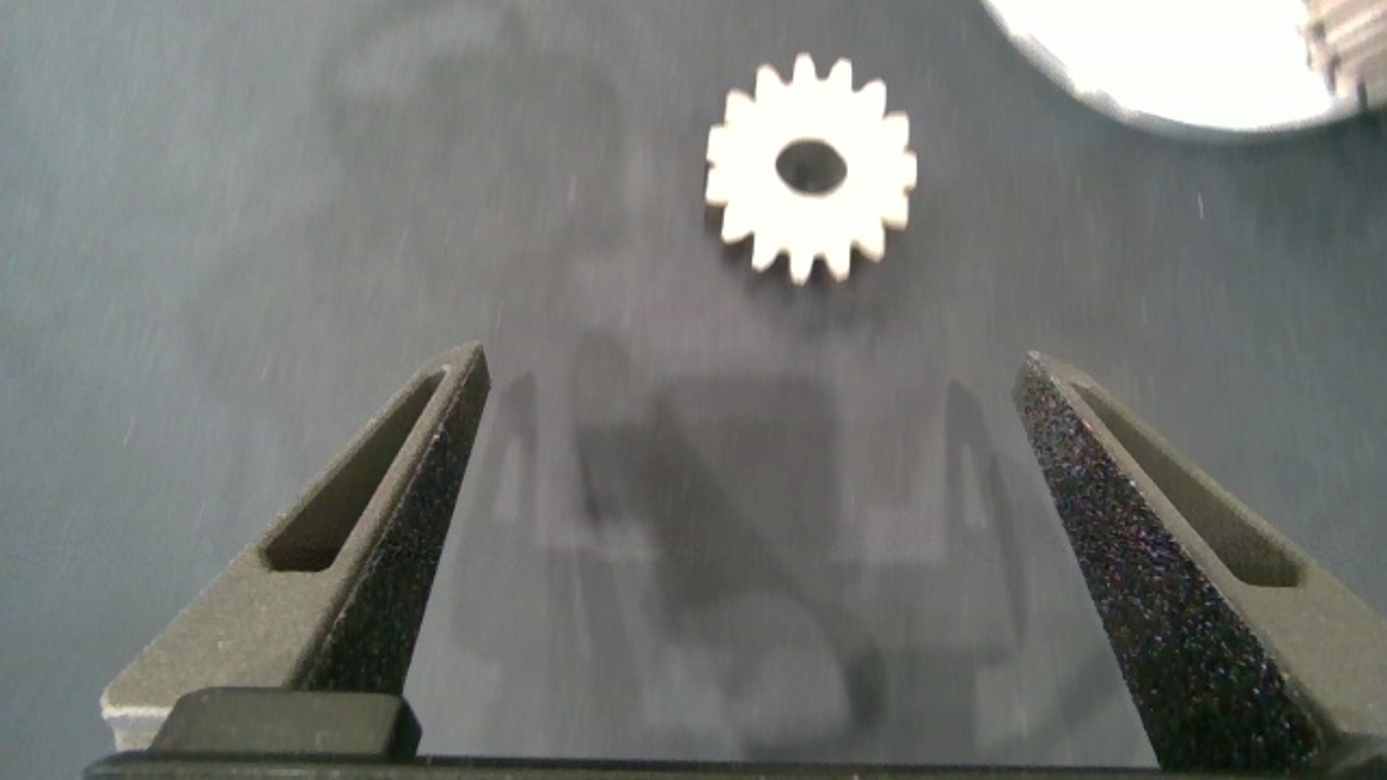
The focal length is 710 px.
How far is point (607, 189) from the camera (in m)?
0.16
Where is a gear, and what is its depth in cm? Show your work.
Location: (811, 174)
Opposite edges: (811, 59), (811, 269)
Span in the image = 269 - 59 = 210 px
Physical span: about 4.3 cm
Depth = focal length * physical span / span in the image = 710 * 4.3 / 210 = 14.5 cm
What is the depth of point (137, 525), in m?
0.16
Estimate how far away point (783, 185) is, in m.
0.14
